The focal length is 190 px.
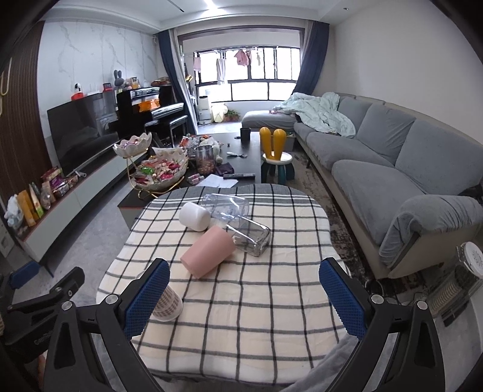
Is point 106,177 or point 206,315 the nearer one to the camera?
point 206,315

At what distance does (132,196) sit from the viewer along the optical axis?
817 mm

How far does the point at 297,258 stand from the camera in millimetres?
395

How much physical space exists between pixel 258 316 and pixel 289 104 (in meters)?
2.92

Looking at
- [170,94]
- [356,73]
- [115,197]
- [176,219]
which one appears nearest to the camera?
[176,219]

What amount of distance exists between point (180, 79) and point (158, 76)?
0.53 m

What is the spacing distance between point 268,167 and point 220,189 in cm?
102.6

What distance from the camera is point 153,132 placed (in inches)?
90.62

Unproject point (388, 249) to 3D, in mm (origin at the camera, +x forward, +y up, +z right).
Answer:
(519, -152, 535)

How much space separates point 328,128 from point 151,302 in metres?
2.08

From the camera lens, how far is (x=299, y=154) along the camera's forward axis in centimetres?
221.3

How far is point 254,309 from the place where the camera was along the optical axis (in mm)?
305

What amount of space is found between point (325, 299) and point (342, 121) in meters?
2.06

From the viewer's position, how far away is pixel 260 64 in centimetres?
322.9

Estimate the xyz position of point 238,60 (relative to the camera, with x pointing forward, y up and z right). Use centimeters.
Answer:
(295.2, 302.8, -12.5)

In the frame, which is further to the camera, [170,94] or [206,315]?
[170,94]

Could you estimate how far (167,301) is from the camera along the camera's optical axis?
0.27 m

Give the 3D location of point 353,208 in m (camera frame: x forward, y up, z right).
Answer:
(0.836, -0.002, 0.565)

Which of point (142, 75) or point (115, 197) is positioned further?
point (142, 75)

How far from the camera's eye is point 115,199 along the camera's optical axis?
1.58 m

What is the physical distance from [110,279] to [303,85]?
11.625 ft

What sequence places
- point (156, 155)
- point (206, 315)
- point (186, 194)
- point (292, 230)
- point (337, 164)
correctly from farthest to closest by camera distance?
1. point (337, 164)
2. point (156, 155)
3. point (186, 194)
4. point (292, 230)
5. point (206, 315)

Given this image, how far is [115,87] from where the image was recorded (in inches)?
63.63
